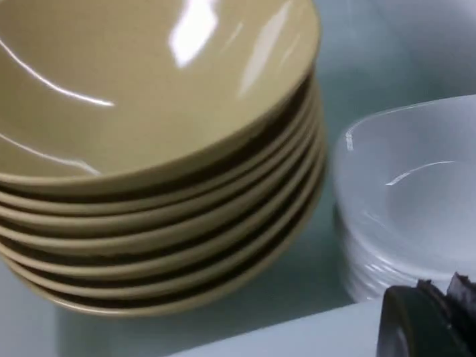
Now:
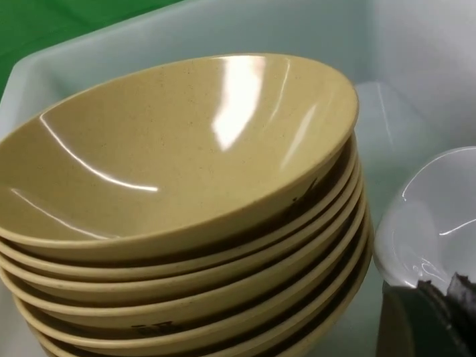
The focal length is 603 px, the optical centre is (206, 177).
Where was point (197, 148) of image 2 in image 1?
[157, 56]
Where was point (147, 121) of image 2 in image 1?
[105, 24]
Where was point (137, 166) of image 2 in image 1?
[94, 72]
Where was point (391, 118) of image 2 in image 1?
[357, 17]
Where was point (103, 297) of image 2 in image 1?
[61, 228]
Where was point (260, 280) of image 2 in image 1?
[214, 217]
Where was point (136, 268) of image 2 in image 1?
[94, 205]
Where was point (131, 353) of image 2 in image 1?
[89, 275]
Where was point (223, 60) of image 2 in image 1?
out of view
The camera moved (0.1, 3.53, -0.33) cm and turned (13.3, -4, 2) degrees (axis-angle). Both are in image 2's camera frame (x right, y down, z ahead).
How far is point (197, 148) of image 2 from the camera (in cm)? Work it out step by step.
In image 1: (157, 56)
Lens distortion: small
Corrected for the turn = (157, 56) rotated by (-13.3, 4, -2) degrees = (198, 199)
Parallax in y = 199 - 148 = 51 px
Pixels from centre = 199 - 177 = 22 px
Depth = (focal length × move down - pixels from centre × move ahead) / parallax = (603 × 3.53 - 22 × (-0.33)) / 51 = (2128.59 - (-7.26)) / 51 = 2135.85 / 51 = 41.9 cm
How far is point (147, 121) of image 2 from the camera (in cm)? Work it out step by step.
In image 1: (105, 24)
Lens distortion: small
Corrected for the turn = (105, 24) rotated by (-13.3, 4, -2) degrees = (148, 171)
Parallax in y = 171 - 121 = 50 px
Pixels from centre = 171 - 177 = -6 px
Depth = (focal length × move down - pixels from centre × move ahead) / parallax = (603 × 3.53 - (-6) × (-0.33)) / 50 = (2128.59 - 1.98) / 50 = 2126.61 / 50 = 42.5 cm
